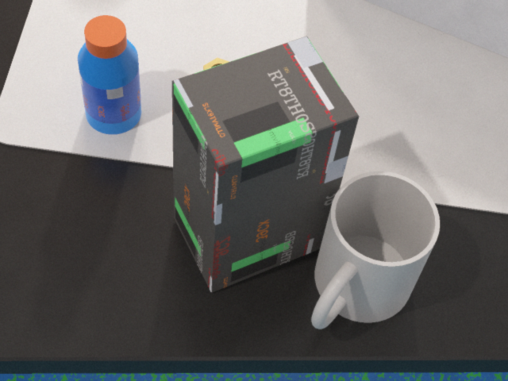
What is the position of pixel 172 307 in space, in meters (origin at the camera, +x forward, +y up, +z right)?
(0.674, -0.084, -0.058)

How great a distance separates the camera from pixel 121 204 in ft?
2.349

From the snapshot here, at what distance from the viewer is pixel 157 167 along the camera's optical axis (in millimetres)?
736

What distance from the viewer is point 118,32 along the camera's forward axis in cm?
67.6

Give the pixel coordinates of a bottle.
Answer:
(109, 76)

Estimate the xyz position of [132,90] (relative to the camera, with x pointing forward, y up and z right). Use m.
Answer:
(0.713, 0.076, -0.092)

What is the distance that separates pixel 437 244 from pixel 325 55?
0.646 feet

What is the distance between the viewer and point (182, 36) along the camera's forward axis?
0.806m

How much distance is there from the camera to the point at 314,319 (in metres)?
0.620

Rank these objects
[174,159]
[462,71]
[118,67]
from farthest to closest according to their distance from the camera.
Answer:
[462,71] > [118,67] > [174,159]

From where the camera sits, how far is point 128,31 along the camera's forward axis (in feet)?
2.640

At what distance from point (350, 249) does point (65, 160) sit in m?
0.252

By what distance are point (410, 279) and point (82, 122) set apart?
11.55 inches

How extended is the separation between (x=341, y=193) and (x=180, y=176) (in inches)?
4.32

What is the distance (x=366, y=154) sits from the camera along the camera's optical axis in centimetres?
75.3

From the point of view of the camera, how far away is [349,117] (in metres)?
0.563

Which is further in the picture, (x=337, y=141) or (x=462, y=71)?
(x=462, y=71)

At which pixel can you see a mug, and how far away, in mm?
(377, 232), 704 mm

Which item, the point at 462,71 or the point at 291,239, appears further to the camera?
the point at 462,71
